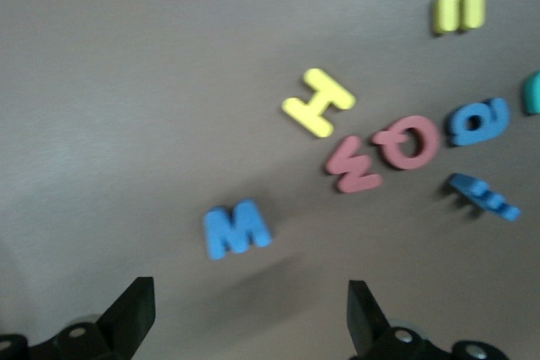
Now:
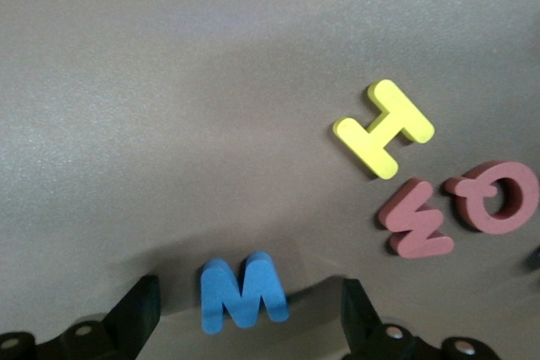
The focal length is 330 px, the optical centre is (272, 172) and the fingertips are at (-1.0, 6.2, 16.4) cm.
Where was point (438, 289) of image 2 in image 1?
[377, 214]
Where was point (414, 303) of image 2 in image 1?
[361, 227]
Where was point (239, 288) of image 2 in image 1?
[232, 224]
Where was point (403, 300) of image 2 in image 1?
[352, 225]
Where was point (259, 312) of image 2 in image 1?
[249, 241]
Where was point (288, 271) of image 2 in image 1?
[266, 209]
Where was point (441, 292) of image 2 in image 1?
[380, 217]
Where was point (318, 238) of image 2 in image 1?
[284, 185]
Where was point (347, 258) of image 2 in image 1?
[306, 197]
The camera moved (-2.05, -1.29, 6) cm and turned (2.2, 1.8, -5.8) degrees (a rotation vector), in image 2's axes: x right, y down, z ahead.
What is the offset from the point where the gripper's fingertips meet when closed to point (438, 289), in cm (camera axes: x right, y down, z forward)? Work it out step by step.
In image 1: (377, 214)
Lens distortion: small
Corrected for the turn = (377, 214) rotated by (-2.2, -1.8, 5.8) degrees = (361, 236)
Disparity in x = 361 - 438 = -77 px
Pixels from centre = 361 - 272 = 89 px
Depth = (focal length * move right - pixels from centre * move ahead) / disparity = (330 * (-2.05) - 89 * 6) / (-77) = (-676.5 - 534) / (-77) = -1210.5 / (-77) = 15.7 cm
Right of the camera = (x - centre x) * depth / focal length = (438 - 272) * 15.7 / 330 = 7.9 cm
Down from the camera = (y - centre y) * depth / focal length = (289 - 172) * 15.7 / 330 = 5.6 cm
From the fingertips = (right, down, depth) - fingertips = (7.9, 5.6, 15.7) - (-1.0, 6.2, 16.4) = (8.9, -0.6, -0.7) cm
Between the fingers? no
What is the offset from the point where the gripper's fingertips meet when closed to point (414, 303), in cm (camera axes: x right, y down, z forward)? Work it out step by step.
In image 1: (361, 227)
Lens distortion: small
Corrected for the turn = (361, 227) rotated by (-2.2, -1.8, 5.8) degrees = (344, 248)
Disparity in x = 344 - 414 = -70 px
Pixels from centre = 344 - 272 = 72 px
Depth = (focal length * move right - pixels from centre * move ahead) / disparity = (330 * (-2.05) - 72 * 6) / (-70) = (-676.5 - 432) / (-70) = -1108.5 / (-70) = 15.8 cm
Right of the camera = (x - centre x) * depth / focal length = (414 - 272) * 15.8 / 330 = 6.8 cm
Down from the camera = (y - centre y) * depth / focal length = (303 - 172) * 15.8 / 330 = 6.3 cm
From the fingertips = (right, down, depth) - fingertips = (6.8, 6.3, 15.8) - (-1.0, 6.2, 16.4) = (7.8, 0.1, -0.6) cm
Between the fingers? no
